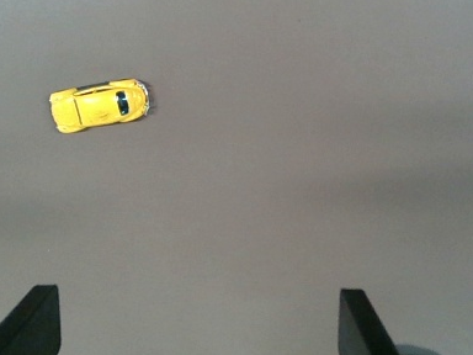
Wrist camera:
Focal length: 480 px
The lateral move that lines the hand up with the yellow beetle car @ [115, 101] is 4.4 in left.
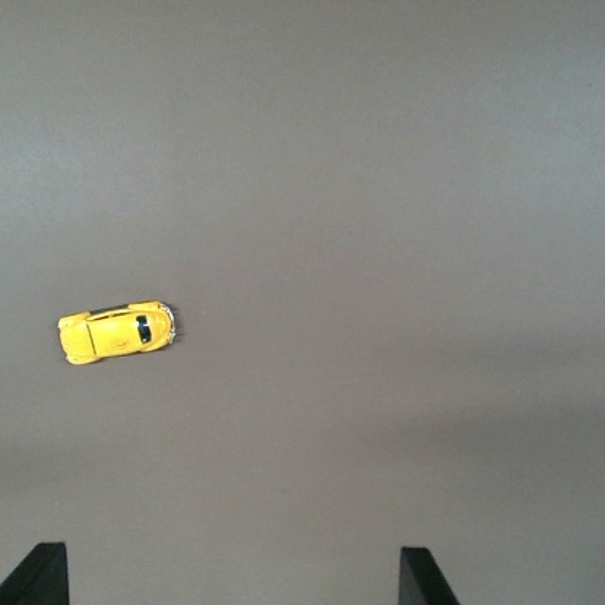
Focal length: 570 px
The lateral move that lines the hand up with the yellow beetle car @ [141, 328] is 4.2 in left.
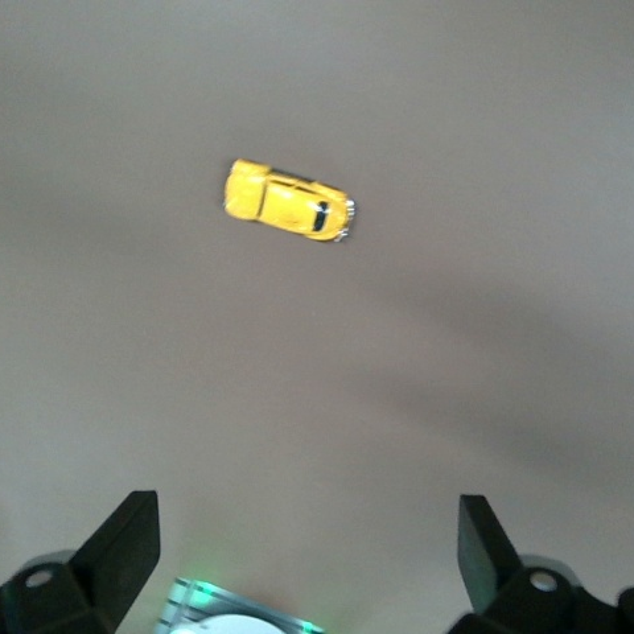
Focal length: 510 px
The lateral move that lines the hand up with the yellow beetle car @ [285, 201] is 1.4 in left.
